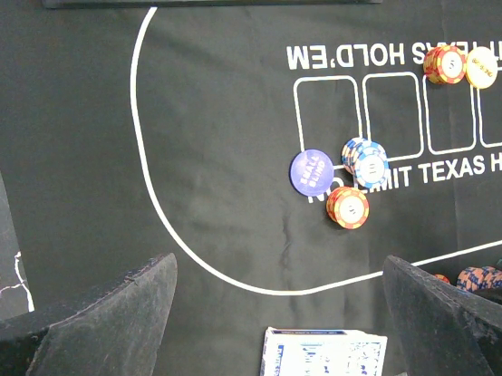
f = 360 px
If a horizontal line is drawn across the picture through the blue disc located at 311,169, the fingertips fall below it.
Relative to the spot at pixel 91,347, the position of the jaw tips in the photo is higher.
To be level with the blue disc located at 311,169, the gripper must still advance 7.5in.
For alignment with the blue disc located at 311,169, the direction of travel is right.
